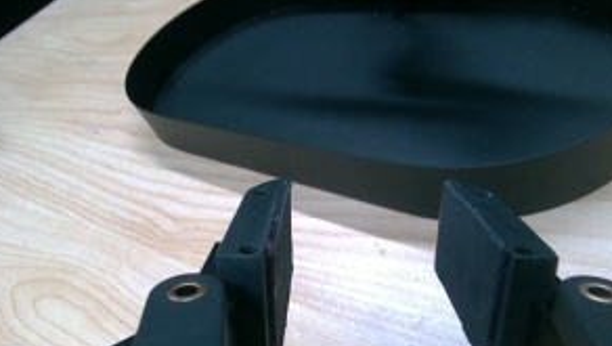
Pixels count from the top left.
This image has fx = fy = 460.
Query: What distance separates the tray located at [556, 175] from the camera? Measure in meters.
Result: 0.148 m
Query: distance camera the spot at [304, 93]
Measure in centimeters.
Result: 26.3 cm
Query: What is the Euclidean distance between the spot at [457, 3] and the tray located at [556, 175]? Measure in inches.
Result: 6.1 in
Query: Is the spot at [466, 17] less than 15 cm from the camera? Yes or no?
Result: no
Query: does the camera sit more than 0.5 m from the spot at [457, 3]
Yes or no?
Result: no
